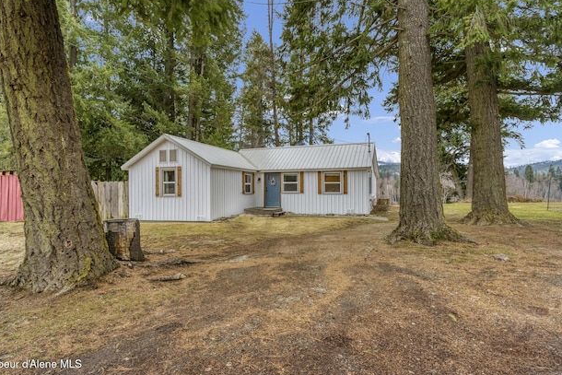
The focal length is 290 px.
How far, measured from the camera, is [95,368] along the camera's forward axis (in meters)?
1.98

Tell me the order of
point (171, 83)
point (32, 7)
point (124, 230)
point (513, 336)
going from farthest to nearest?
point (171, 83)
point (124, 230)
point (32, 7)
point (513, 336)

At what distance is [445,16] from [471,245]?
454 centimetres

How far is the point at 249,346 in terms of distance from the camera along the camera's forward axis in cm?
218

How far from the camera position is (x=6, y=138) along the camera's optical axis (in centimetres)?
1396

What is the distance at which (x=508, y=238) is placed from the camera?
235 inches

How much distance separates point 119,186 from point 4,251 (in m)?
6.69

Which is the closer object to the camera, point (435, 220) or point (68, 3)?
point (435, 220)

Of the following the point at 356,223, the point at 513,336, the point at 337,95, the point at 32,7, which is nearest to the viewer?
the point at 513,336

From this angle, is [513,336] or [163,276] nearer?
[513,336]

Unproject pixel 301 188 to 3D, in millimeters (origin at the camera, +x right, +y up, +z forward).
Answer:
(1012, -41, 14174)

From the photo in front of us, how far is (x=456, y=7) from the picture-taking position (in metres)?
5.02

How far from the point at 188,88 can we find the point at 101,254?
44.9 ft

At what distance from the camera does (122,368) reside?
77.6 inches

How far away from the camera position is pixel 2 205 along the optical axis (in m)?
11.8

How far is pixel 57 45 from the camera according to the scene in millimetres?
3546

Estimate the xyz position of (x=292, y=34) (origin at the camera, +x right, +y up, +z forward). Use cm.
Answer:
(32, 416, 790)

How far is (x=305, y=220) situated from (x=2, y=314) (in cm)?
961

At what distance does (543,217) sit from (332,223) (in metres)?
7.08

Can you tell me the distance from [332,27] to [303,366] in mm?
7887

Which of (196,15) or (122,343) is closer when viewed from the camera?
(122,343)

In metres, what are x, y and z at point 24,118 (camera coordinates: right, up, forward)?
(-2.93, 0.79, 3.35)

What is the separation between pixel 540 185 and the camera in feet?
109
